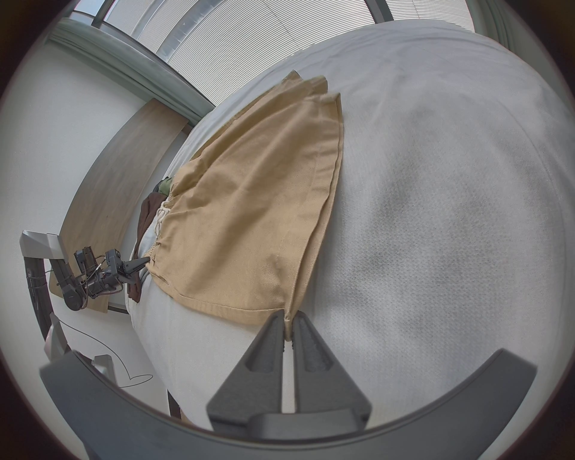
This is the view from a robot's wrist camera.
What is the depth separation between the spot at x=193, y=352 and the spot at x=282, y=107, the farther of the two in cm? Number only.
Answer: 3.3
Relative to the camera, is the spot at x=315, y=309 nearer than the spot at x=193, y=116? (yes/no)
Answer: yes
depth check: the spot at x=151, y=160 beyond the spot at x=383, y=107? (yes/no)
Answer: yes
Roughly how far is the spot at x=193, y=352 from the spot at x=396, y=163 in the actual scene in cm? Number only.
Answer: 29.6
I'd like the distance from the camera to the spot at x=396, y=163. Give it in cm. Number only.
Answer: 9.5
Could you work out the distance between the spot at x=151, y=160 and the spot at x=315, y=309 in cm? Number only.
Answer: 129.8
